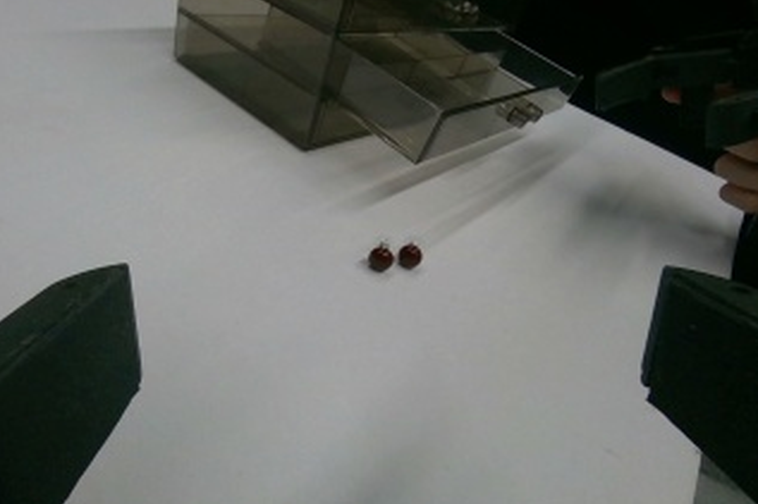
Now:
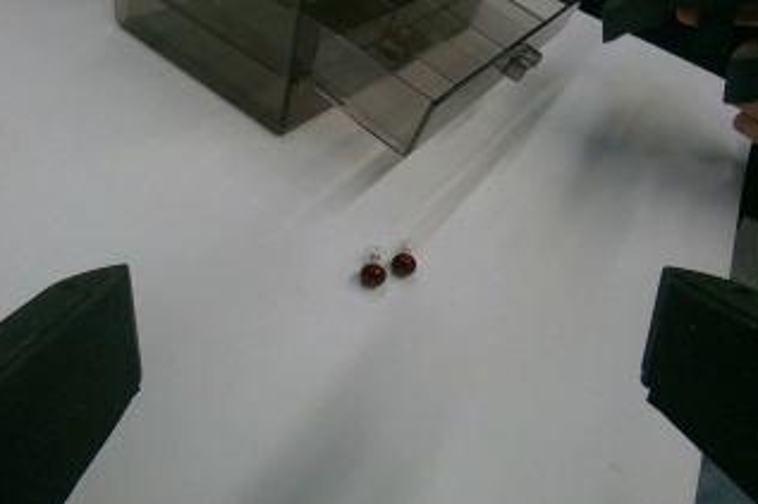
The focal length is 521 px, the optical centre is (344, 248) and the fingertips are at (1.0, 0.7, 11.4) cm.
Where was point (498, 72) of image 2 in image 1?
[503, 120]
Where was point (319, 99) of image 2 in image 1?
[345, 124]
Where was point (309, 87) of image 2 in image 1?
[337, 110]
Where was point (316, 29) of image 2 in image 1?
[348, 54]
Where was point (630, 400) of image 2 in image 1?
[628, 400]
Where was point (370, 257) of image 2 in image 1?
[380, 244]
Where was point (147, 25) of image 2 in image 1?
[200, 61]
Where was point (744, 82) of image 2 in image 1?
[723, 127]
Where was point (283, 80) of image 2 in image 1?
[313, 99]
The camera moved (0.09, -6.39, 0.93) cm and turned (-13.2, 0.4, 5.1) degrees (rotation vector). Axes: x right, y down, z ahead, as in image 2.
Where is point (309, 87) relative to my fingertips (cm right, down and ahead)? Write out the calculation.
Match in image 1: (337, 110)
Lens distortion: small
With the camera's turn undone = (337, 110) rotated by (13.2, -0.4, -5.1) degrees = (313, -28)
Parallax in y = -28 - 87 = -115 px
Pixels from centre = -28 - 248 = -276 px
Depth = (focal length × move down - pixels from centre × move ahead) / parallax = (521 × (-6.39) - (-276) × 0.93) / (-115) = (-3329.19 - (-256.68)) / (-115) = -3072.51 / (-115) = 26.7 cm
Right of the camera = (x - centre x) × depth / focal length = (309 - 344) × 26.7 / 521 = -1.8 cm
Down from the camera = (y - centre y) × depth / focal length = (87 - 248) × 26.7 / 521 = -8.3 cm
From the fingertips = (right, down, depth) - fingertips = (-1.8, -8.3, 26.7) - (1.0, 0.7, 11.4) = (-2.8, -9.0, 15.3) cm
Is that point where the fingertips would close? no
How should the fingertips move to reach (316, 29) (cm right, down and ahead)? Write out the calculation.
Match in image 1: (348, 54)
Lens distortion: small
With the camera's turn undone = (348, 54) rotated by (13.2, -0.4, -5.1) degrees = (319, -98)
Parallax in y = -98 - 29 = -127 px
Pixels from centre = -98 - 248 = -346 px
Depth = (focal length × move down - pixels from centre × move ahead) / parallax = (521 × (-6.39) - (-346) × 0.93) / (-127) = (-3329.19 - (-321.78)) / (-127) = -3007.41 / (-127) = 23.7 cm
Right of the camera = (x - centre x) × depth / focal length = (316 - 344) × 23.7 / 521 = -1.3 cm
Down from the camera = (y - centre y) × depth / focal length = (29 - 248) × 23.7 / 521 = -10.0 cm
From the fingertips = (right, down, depth) - fingertips = (-1.3, -10.0, 23.7) - (1.0, 0.7, 11.4) = (-2.3, -10.7, 12.3) cm
Is that point where the fingertips would close? no
